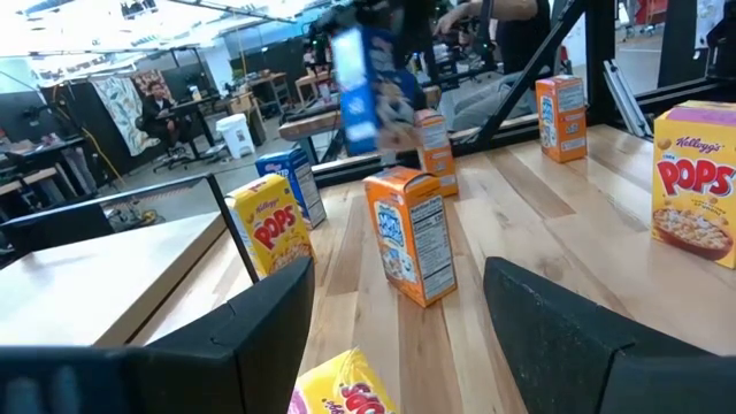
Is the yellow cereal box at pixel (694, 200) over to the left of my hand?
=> No
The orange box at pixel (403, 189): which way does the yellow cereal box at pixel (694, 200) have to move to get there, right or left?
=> left
